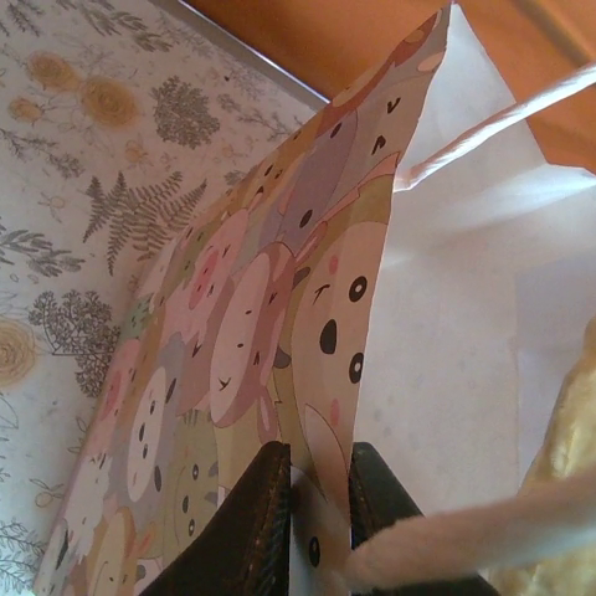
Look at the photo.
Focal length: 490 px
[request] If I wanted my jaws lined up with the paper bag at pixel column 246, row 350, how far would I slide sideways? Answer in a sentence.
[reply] It comes to 2.1cm to the left.
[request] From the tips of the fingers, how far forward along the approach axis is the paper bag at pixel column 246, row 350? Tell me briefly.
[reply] Estimated 5.2cm.
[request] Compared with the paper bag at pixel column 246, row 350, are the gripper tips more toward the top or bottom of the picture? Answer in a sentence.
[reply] The gripper tips are closer to the bottom edge than the paper bag at pixel column 246, row 350.
